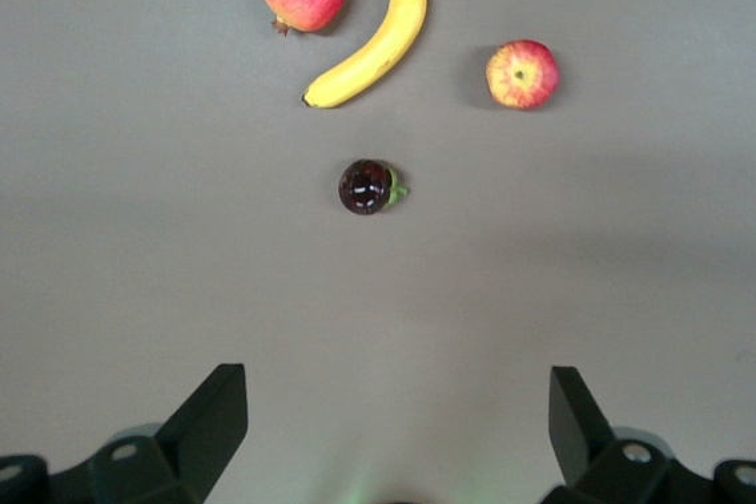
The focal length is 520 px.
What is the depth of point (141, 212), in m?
0.64
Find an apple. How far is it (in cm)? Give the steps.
Position in the image: (522, 75)
Opposite edges: (486, 75), (558, 75)
Apparent size = 558 - 486 = 72 px
Actual size: about 7.0 cm
Distance = focal length * actual size / apparent size = 520 * 7.0 / 72 = 50.6 cm
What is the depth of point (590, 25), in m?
0.55
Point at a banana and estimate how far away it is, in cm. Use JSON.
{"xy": [379, 36], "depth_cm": 53.4}
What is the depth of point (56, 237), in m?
0.65
